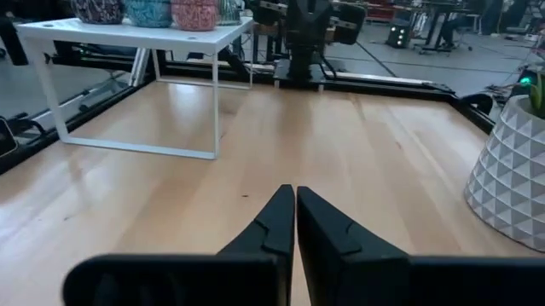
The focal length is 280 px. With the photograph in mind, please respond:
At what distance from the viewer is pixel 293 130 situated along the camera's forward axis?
0.475m

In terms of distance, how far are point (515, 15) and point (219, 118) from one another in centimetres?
604.1

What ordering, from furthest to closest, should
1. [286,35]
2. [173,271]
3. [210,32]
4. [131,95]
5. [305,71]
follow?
[305,71] → [131,95] → [286,35] → [210,32] → [173,271]

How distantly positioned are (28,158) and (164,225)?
233 millimetres

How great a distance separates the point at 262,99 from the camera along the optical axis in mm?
595

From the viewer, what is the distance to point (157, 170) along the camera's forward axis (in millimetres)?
349

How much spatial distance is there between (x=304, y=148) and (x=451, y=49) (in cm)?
562.4

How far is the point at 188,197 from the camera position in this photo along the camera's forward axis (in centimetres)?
31.0

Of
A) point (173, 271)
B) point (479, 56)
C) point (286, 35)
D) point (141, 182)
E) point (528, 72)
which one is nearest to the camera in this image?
point (173, 271)

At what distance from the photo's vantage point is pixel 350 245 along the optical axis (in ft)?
0.205

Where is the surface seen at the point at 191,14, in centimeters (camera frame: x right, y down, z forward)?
(-10.3, -17.6, 34.8)

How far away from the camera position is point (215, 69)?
1.060 ft

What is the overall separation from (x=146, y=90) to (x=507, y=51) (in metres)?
5.925

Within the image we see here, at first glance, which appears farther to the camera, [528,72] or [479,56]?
[479,56]

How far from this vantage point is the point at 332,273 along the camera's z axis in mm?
67

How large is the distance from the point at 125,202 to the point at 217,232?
0.110 m

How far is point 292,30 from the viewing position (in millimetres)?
491

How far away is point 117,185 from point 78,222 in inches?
2.39

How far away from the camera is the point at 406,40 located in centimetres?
483.4

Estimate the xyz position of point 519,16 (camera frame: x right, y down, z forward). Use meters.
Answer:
(3.997, -2.203, 4.454)

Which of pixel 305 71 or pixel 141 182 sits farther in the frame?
pixel 305 71

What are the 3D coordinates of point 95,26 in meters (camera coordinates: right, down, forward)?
(-0.223, -0.158, 0.342)

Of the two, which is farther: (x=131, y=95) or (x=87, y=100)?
(x=131, y=95)
